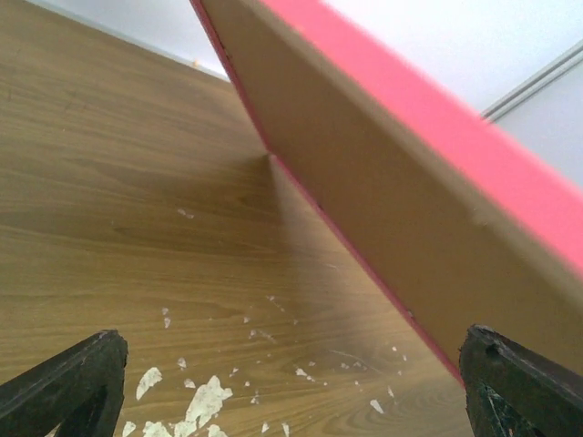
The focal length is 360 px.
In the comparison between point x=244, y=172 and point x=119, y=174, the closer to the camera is point x=119, y=174.
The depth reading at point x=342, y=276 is 50 cm.
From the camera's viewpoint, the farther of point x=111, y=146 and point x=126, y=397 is point x=111, y=146.
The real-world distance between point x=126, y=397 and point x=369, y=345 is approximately 30 cm.
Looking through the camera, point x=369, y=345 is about 47 cm away.
